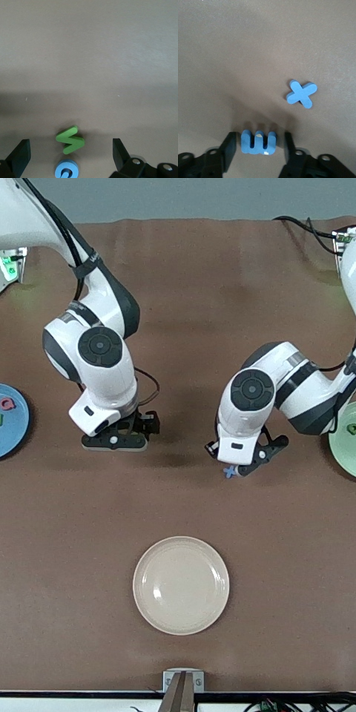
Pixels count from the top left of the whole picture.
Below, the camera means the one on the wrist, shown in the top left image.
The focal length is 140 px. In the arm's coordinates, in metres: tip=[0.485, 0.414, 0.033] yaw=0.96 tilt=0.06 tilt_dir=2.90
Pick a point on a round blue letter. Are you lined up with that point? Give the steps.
Round blue letter: pixel (66, 170)
Going straight down, the gripper lands at: (73, 132)
Gap right in the picture ≈ -0.011 m
Gap up in the picture ≈ -0.055 m
Picture right, in the arm's axes = (cos(yaw), sin(yaw)) = (cos(0.96), sin(0.96)) = (0.574, 0.819)
Picture up, in the arm's axes = (-sin(yaw), cos(yaw)) = (-0.819, 0.574)
Move = gap right * picture right + gap up * picture up = -0.011 * (0.574, 0.819) + (-0.055) * (-0.819, 0.574) = (0.039, -0.041) m
Target = tip + move = (0.485, 0.414) + (0.039, -0.041) = (0.524, 0.373) m
Length of the move = sqrt(0.039^2 + (-0.041)^2) = 0.057 m
Lined up (within 0.02 m)? 0.057 >= 0.02, so no
